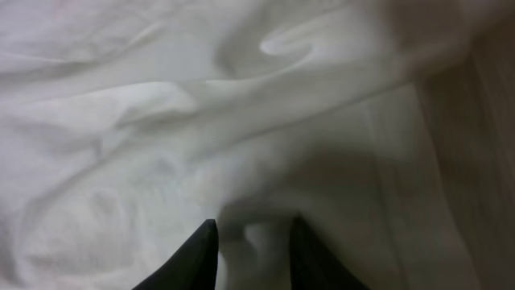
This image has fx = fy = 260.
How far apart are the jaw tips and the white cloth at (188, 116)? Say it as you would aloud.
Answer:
Fifty-nine millimetres
